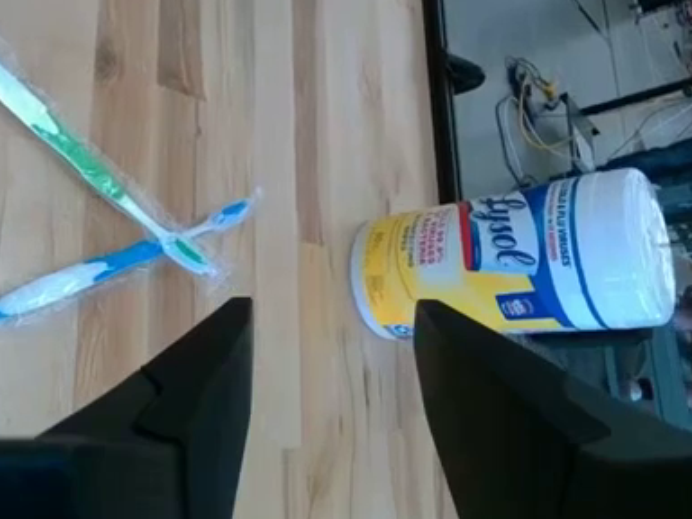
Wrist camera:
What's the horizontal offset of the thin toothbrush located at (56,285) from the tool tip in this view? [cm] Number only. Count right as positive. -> -12.4
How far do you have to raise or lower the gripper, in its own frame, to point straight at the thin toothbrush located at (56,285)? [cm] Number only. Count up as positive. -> -8.0
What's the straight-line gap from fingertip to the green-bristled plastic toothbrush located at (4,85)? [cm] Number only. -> 25.3
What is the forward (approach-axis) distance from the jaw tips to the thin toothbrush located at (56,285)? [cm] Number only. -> 17.2
